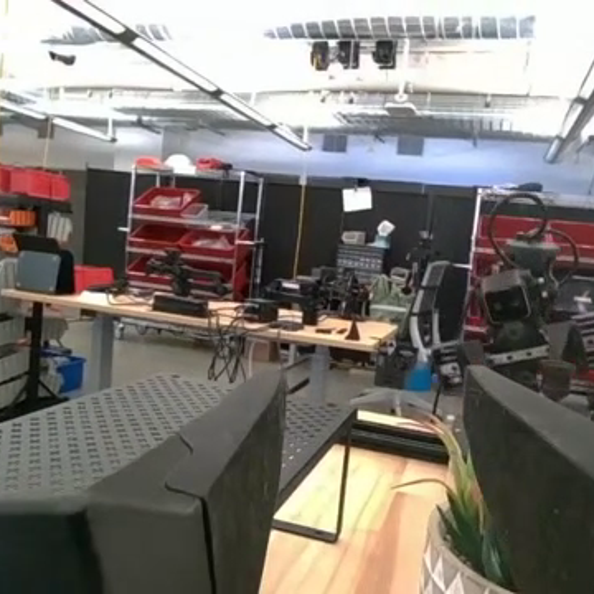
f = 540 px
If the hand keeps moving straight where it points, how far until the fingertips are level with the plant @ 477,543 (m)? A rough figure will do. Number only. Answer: 0.13
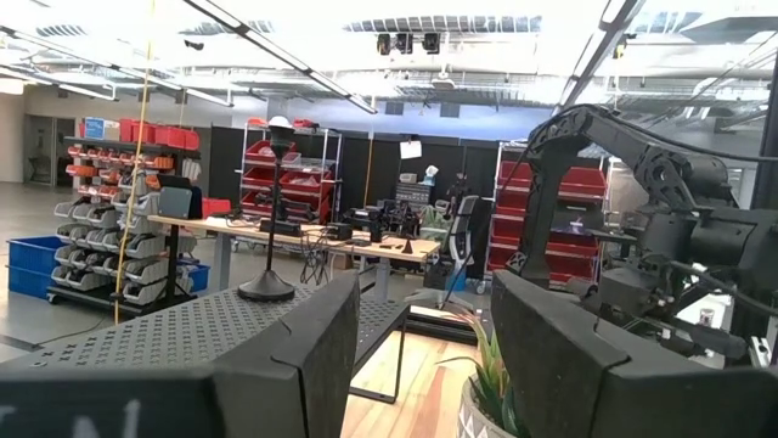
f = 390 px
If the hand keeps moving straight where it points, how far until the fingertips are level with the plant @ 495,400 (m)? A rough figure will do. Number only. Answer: 0.13
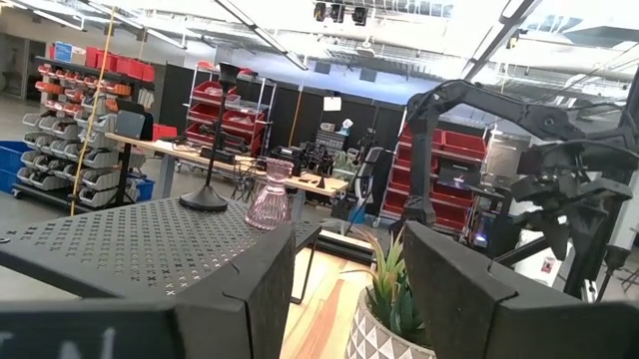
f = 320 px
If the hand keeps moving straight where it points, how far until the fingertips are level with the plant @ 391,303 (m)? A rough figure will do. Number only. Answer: 0.14
